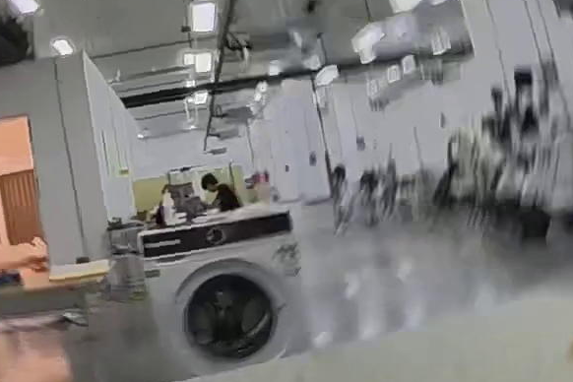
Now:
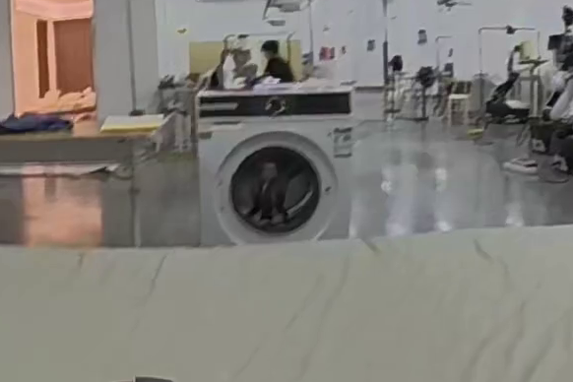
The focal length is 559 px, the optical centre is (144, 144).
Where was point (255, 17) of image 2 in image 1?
[196, 148]
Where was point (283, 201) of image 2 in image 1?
[241, 325]
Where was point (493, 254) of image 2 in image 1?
[448, 340]
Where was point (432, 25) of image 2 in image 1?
[368, 130]
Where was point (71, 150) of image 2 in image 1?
[22, 303]
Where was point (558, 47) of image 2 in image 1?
[492, 128]
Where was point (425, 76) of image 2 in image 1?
[369, 180]
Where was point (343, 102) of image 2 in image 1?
[283, 221]
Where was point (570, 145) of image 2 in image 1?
[520, 217]
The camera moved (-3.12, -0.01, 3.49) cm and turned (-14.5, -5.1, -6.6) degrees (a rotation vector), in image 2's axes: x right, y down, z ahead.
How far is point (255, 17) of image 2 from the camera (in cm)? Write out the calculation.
Same point in image 1: (196, 148)
Lens distortion: small
Corrected for the turn = (196, 148) rotated by (14.5, 5.1, 6.6) degrees = (257, 12)
Shift in y = 12 − 17 = -5 px, too small to triangulate
Estimated depth ≈ 795.2 cm
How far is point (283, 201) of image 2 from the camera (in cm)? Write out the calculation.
Same point in image 1: (241, 325)
Lens distortion: too large to triangulate
Estimated depth ≈ 227.9 cm
